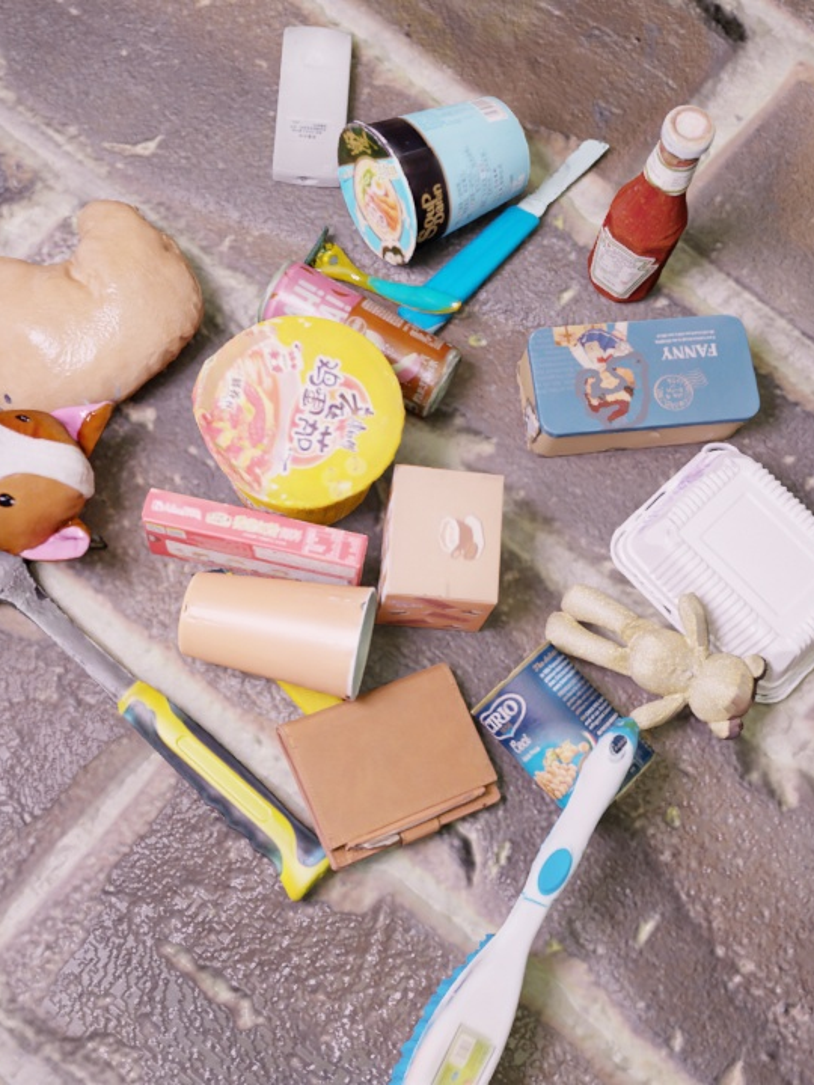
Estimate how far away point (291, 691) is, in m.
0.971
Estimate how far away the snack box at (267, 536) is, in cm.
96.7
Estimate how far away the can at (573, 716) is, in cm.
95.4
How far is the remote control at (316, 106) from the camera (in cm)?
109.7
